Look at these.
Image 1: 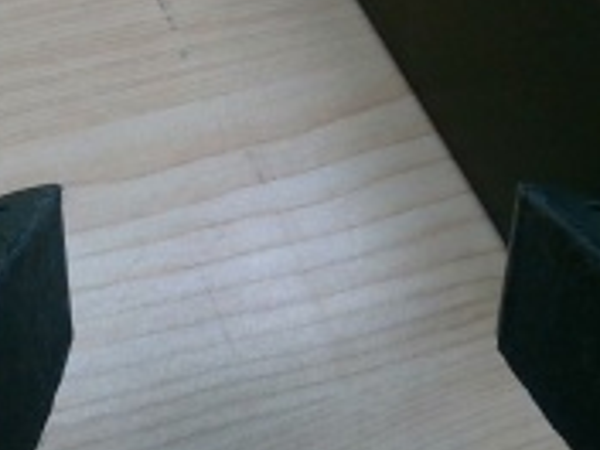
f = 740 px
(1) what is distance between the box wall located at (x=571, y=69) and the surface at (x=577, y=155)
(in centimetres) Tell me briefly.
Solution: ~1.6 centimeters
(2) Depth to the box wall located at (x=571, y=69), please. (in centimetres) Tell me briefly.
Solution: Roughly 14.0 centimeters.
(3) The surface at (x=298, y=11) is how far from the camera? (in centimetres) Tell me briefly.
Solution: About 21.6 centimeters from the camera.
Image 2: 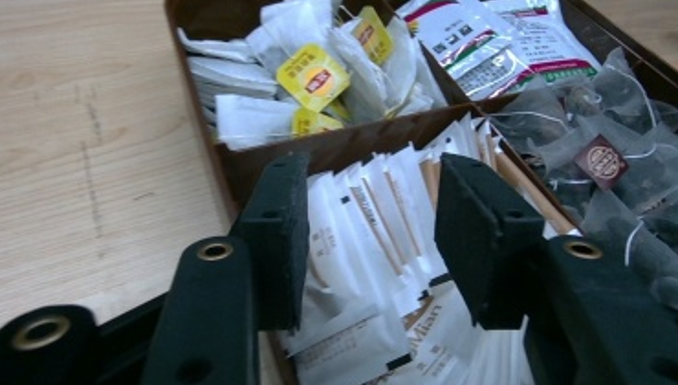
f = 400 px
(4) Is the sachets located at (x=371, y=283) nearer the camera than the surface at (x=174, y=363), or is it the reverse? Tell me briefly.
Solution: The surface at (x=174, y=363) is nearer.
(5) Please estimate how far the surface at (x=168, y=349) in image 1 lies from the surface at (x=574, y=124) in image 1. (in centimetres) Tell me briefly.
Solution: They're about 9.0 centimeters apart.
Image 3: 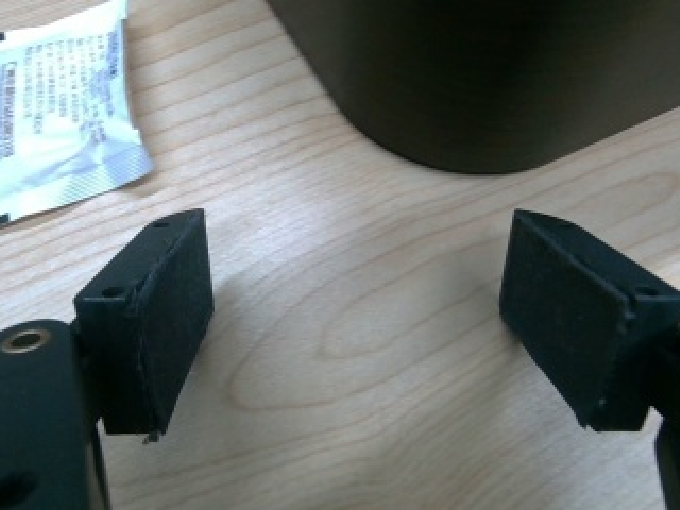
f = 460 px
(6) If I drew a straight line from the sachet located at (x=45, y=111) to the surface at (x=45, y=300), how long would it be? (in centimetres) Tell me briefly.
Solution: ~5.2 centimeters
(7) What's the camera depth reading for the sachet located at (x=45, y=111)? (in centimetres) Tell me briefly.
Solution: Roughly 11.9 centimeters from the viewpoint.
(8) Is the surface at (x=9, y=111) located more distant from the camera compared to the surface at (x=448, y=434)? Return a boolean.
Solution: True
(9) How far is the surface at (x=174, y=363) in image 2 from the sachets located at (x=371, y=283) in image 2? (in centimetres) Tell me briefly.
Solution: About 9.9 centimeters apart.
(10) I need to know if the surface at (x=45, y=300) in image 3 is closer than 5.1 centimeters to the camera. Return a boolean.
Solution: False
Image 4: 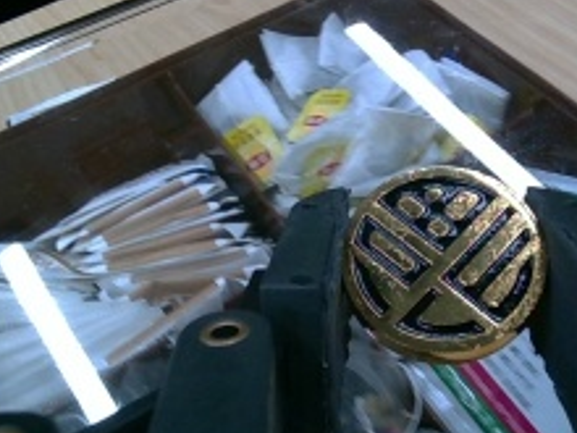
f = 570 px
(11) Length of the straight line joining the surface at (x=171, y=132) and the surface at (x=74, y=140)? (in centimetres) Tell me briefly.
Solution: Roughly 4.4 centimeters.
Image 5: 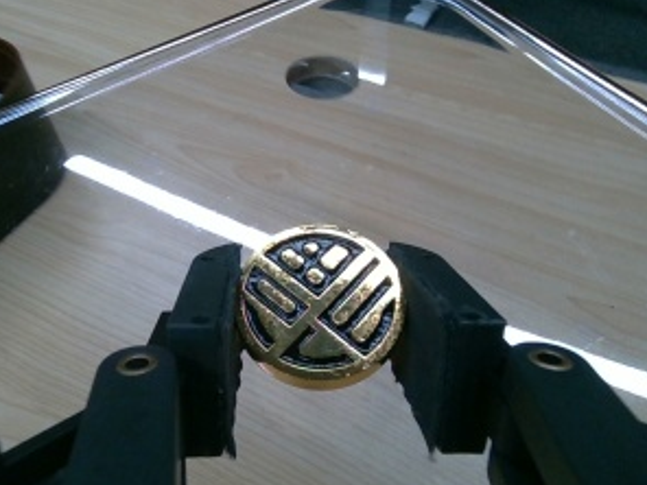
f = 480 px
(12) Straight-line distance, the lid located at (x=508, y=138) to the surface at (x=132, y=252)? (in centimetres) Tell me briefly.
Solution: I'd say 22.5 centimeters.
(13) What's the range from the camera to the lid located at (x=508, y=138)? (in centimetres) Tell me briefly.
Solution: Roughly 29.5 centimeters.
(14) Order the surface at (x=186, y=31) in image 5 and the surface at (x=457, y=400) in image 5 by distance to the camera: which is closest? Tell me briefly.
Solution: The closer one is the surface at (x=457, y=400) in image 5.
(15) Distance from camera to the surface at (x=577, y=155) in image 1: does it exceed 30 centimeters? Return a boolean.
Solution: False
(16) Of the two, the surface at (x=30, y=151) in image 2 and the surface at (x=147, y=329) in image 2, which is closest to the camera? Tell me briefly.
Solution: That would be the surface at (x=147, y=329) in image 2.
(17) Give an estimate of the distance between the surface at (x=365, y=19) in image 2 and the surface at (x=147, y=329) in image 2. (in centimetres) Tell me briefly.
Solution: roughly 20.5 centimeters
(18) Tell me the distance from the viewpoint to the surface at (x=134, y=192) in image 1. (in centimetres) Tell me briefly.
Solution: It's about 17.4 centimeters away.
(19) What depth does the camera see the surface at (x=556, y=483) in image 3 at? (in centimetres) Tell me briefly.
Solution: Maybe 9.1 centimeters.
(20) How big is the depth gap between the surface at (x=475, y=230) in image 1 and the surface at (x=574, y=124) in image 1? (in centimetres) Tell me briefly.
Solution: It's 3.5 centimeters farther away.
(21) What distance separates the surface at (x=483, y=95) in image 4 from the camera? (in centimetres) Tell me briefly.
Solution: About 25.5 centimeters from the camera.
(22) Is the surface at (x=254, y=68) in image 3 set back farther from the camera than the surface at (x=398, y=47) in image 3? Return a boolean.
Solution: True
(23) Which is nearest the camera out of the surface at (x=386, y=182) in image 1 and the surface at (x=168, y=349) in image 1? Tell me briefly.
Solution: The surface at (x=168, y=349) in image 1 is closer to the camera.
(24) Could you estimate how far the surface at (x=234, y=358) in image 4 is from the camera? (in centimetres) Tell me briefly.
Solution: Looks like 6.6 centimeters.
